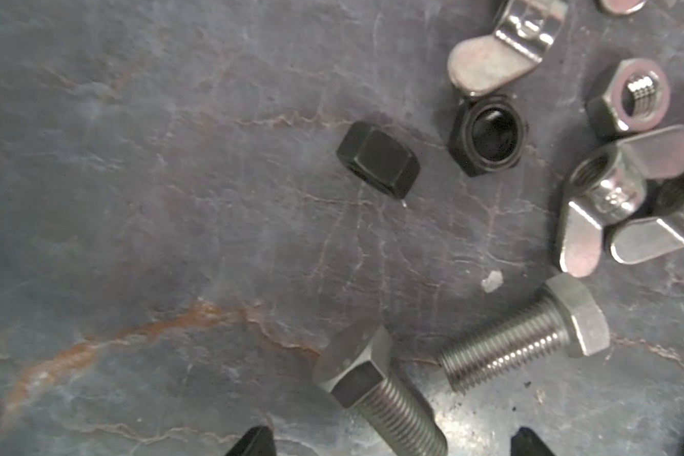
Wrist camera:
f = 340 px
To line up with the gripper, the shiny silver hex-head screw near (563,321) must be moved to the left in this image.
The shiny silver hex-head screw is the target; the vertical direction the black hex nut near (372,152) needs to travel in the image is down.
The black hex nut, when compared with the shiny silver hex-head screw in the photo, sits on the left.
